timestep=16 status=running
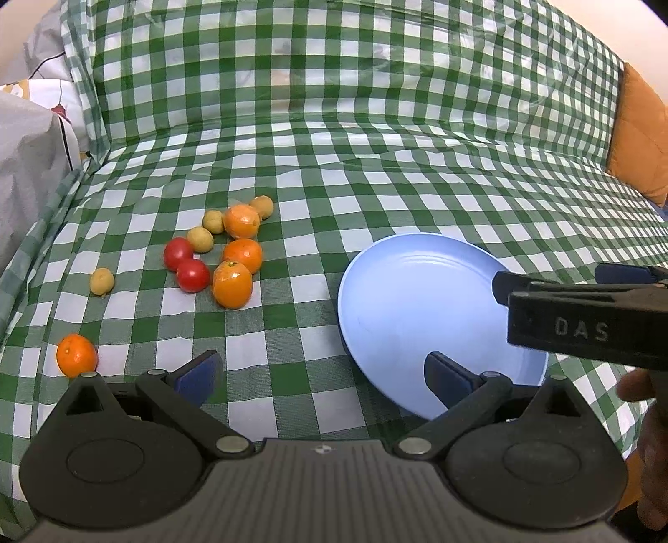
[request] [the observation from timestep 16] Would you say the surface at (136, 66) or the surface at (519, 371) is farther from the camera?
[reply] I think the surface at (136, 66).
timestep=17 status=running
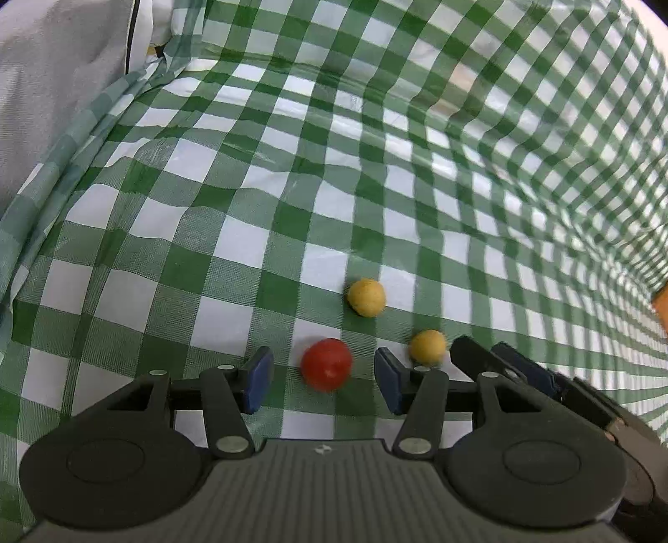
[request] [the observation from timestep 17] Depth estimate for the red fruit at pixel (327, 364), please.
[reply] About 172 millimeters.
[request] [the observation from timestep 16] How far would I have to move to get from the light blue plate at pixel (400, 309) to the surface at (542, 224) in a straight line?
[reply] Around 314 millimeters.
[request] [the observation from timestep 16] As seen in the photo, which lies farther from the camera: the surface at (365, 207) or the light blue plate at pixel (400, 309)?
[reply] I'd go with the surface at (365, 207).
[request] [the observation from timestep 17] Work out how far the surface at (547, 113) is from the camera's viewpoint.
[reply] 320 millimeters or so.
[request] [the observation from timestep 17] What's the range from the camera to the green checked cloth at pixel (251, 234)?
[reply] Close to 208 millimeters.
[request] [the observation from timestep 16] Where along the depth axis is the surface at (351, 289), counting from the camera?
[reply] That's 265 millimeters.
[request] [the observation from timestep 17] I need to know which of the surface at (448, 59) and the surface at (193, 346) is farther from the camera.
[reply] The surface at (448, 59), I'd say.
